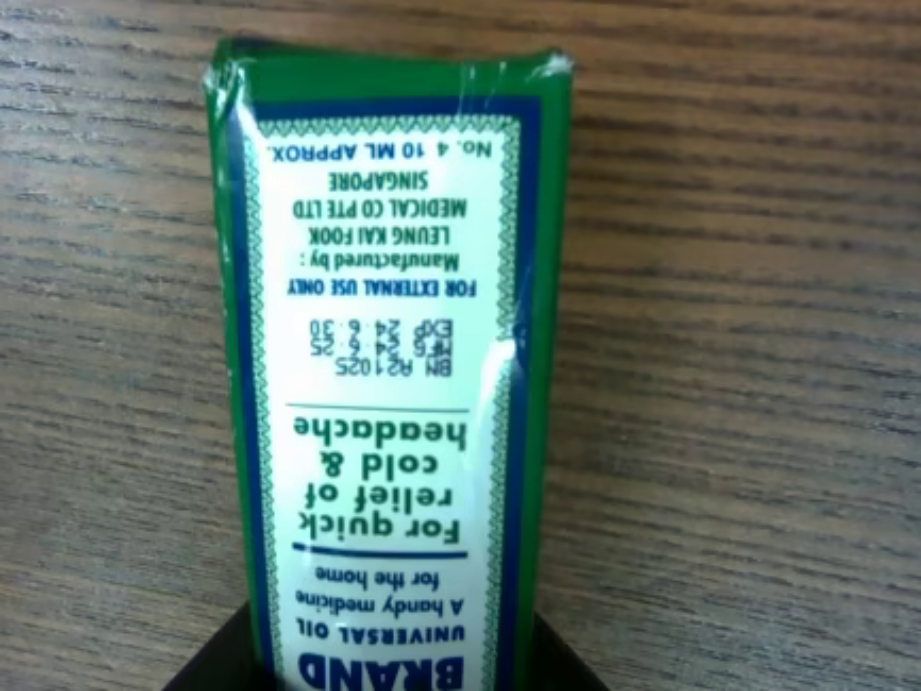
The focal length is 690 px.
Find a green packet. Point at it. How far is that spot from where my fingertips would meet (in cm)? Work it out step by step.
Where the fingertips would meet: pixel (387, 627), depth ≈ 9.5 cm
Green packet: pixel (388, 156), depth ≈ 5.8 cm
Forward = object depth - fingertip depth = 5.8 - 9.5 = -3.7 cm
Right of the fingertips ≈ 0.0 cm
Down from the fingertips ≈ -5.3 cm
Total distance = sqrt(forward^2 + right^2 + down^2) = sqrt((-3.7)^2 + 0.0^2 + (-5.3)^2) = 6.5 cm
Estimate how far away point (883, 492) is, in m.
0.085
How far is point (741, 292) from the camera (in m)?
0.082
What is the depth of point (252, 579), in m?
0.069
